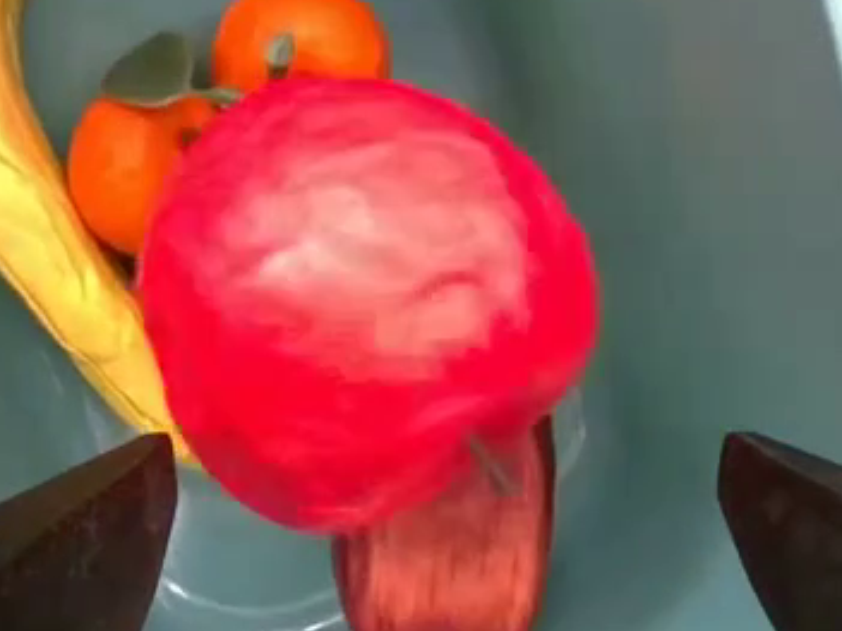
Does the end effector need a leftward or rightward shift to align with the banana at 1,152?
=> left
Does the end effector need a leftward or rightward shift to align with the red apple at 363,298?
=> left
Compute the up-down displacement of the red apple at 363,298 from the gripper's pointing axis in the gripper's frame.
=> up by 2.2 centimeters
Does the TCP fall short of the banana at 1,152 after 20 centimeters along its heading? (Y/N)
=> N
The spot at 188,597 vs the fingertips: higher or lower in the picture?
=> lower
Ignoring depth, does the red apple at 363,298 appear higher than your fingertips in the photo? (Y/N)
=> Y
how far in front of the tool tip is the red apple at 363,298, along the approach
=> 0.5 centimeters
